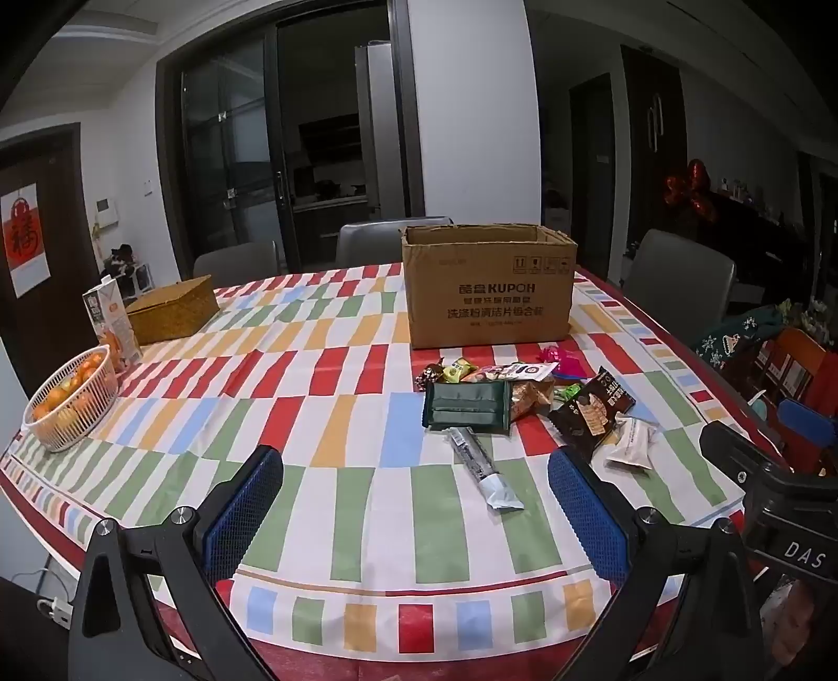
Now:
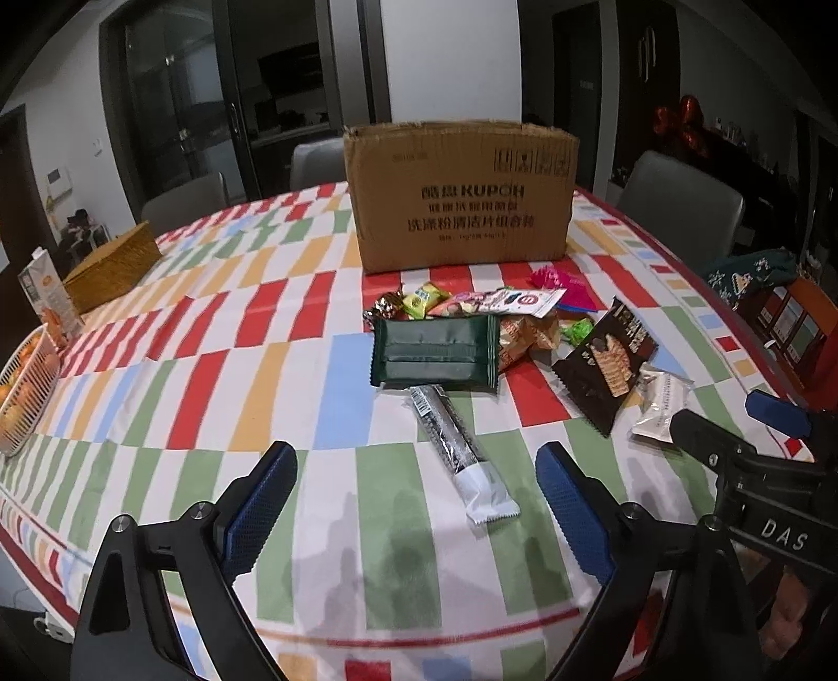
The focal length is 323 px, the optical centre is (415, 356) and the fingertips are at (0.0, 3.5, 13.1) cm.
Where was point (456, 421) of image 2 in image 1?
[481, 449]
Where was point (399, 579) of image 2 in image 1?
[439, 550]
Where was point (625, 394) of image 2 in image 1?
[602, 434]
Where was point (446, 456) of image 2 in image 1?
[474, 469]
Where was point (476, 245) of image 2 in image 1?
[498, 330]
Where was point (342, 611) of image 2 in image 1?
[398, 572]
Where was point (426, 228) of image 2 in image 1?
[461, 316]
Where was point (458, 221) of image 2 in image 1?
[485, 311]
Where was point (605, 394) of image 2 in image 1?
[586, 433]
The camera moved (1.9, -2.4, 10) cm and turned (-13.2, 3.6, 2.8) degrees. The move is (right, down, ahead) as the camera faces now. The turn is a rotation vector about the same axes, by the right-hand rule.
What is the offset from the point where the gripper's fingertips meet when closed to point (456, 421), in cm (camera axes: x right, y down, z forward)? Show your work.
Same point in image 1: (481, 449)
Lens distortion: too large to triangulate
Estimated depth ≈ 19.1 cm
Right of the camera = (x - centre x) · depth / focal length = (456 - 415) · 19.1 / 323 = 2.4 cm
Down from the camera = (y - centre y) · depth / focal length = (421 - 356) · 19.1 / 323 = 3.8 cm
Offset = (right, down, depth) - fingertips = (2.4, 3.8, 19.1) - (0.0, 3.5, 13.1) = (2.4, 0.3, 6.0) cm
Between the fingers? no
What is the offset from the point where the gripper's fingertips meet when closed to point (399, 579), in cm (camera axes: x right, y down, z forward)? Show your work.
Same point in image 1: (439, 550)
Lens distortion: large, but it mostly cancels out here
With the camera's turn undone = (439, 550) rotated by (13.2, -3.6, -2.8) degrees = (424, 458)
Shift in y = 458 - 579 = -121 px
Pixels from centre = 458 - 356 = 102 px
Depth = (focal length · move down - pixels from centre · move ahead) / shift = (323 · (-2.4) - 102 · 10) / (-121) = (-775.2 - 1020) / (-121) = -1795.2 / (-121) = 14.8 cm
Right of the camera ≈ -0.9 cm
Down from the camera ≈ 12.3 cm
Offset = (right, down, depth) - fingertips = (-0.9, 12.3, 14.8) - (0.0, 3.5, 13.1) = (-0.9, 8.8, 1.7) cm
Between the fingers? no
